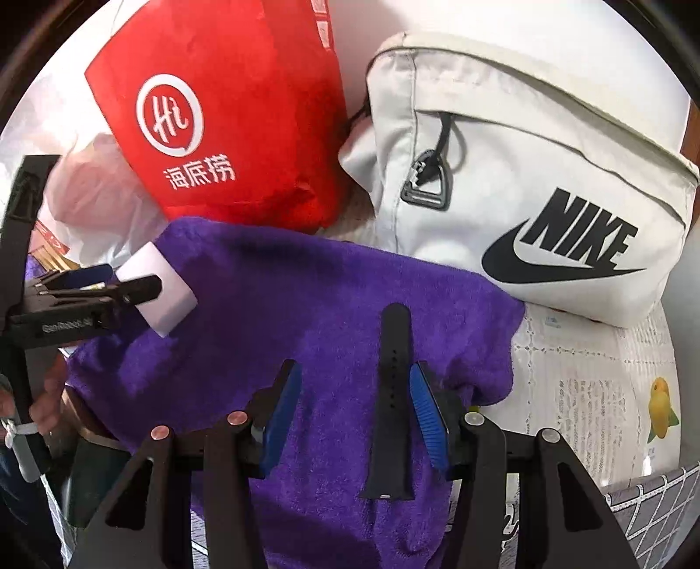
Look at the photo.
- Depth-wise, the spot at 331,457 or the spot at 415,497: which comes first? Format: JSON
- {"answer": "spot at 415,497"}
- the spot at 266,322 vs the spot at 351,522, which is further away
Format: JSON
- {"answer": "spot at 266,322"}
- From this vantage point, how far off is the spot at 398,75? [meters] Roughly is fine. Format: JSON
- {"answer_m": 0.13}
- Quick check: how far is the spot at 584,307 from the spot at 331,457? [meters] Roughly is fine. Format: JSON
- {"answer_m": 0.22}
